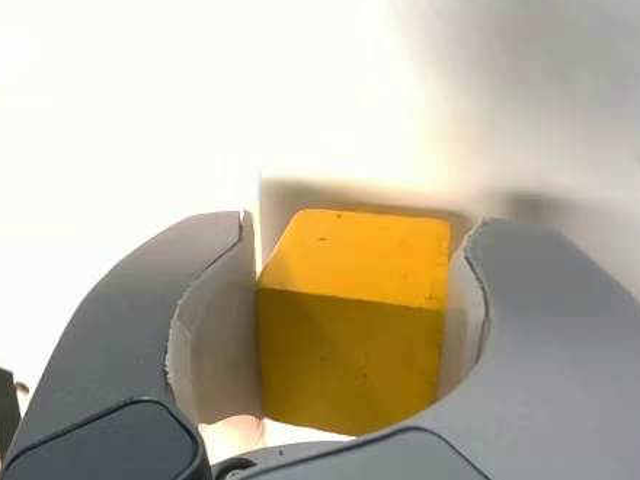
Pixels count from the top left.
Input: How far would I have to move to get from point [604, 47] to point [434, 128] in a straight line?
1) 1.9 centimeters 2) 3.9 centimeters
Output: 2) 3.9 centimeters
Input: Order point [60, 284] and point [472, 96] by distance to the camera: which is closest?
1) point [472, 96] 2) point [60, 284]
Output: 1) point [472, 96]
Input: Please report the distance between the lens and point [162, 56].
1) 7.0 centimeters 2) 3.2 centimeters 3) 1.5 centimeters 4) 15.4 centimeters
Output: 4) 15.4 centimeters
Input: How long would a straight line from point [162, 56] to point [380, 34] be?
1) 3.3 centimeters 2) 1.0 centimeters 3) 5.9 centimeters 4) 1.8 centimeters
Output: 3) 5.9 centimeters
